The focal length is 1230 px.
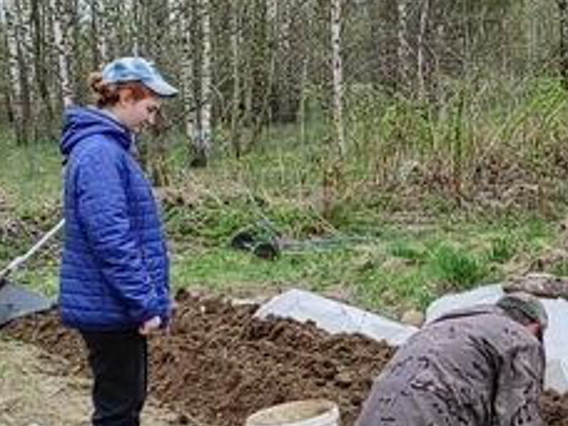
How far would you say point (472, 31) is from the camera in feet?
79.1

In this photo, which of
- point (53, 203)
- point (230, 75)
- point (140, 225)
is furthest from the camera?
point (230, 75)

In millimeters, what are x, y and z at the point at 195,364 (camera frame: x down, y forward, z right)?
(860, 7078, -493)

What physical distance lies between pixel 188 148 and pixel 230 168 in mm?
4218

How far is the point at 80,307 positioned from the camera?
451 centimetres

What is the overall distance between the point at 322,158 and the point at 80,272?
9.11 metres

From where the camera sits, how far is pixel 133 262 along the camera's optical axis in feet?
14.7

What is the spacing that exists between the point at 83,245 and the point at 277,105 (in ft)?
65.8

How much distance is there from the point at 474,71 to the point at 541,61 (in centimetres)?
628

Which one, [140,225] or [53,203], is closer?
[140,225]

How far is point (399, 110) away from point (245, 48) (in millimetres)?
7657

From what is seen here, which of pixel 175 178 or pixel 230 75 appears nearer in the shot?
pixel 175 178

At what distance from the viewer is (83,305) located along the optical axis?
14.8ft

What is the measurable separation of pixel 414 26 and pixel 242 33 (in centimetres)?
450

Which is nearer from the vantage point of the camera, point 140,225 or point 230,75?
point 140,225

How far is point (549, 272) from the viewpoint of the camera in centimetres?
899

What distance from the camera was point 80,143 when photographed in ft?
15.1

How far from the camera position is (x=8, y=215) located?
11990 mm

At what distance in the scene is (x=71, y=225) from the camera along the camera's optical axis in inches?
180

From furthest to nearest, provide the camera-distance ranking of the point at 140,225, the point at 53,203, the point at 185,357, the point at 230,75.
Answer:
1. the point at 230,75
2. the point at 53,203
3. the point at 185,357
4. the point at 140,225

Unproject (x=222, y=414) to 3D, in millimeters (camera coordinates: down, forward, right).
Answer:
(1022, 6321, -302)

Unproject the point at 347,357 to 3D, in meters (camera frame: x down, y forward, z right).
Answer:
(0.81, 6.88, 0.36)

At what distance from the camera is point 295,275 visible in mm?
10079
